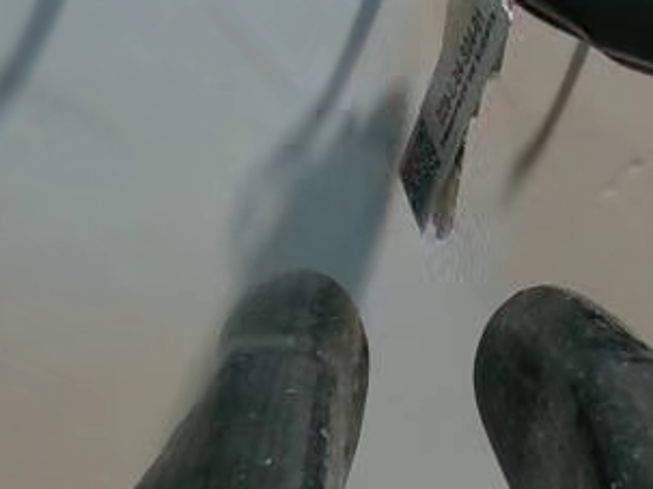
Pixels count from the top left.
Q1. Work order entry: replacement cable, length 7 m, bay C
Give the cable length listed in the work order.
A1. 7 m

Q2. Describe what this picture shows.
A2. Two dark, rounded gripper fingers are near a pale surface, with a jagged-edged, key-like piece bearing a printed label above them and blurry shadows nearby.

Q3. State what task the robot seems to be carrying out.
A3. The gripper appears to be approaching a key-like object, perhaps to pick it up.

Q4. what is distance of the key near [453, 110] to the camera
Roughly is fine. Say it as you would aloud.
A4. seven inches

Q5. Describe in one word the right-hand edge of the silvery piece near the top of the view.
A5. Jagged

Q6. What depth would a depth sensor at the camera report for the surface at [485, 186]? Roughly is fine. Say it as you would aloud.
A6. nine inches

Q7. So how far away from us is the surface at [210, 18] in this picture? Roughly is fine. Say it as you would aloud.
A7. seven inches

